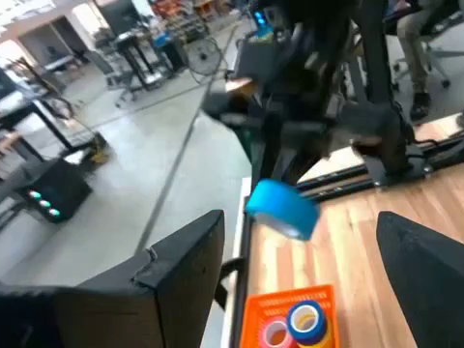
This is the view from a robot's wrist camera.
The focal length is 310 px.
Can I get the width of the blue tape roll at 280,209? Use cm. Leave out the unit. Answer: 3.7
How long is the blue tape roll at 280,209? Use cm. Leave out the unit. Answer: 5.8
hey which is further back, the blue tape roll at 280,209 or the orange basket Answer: orange basket
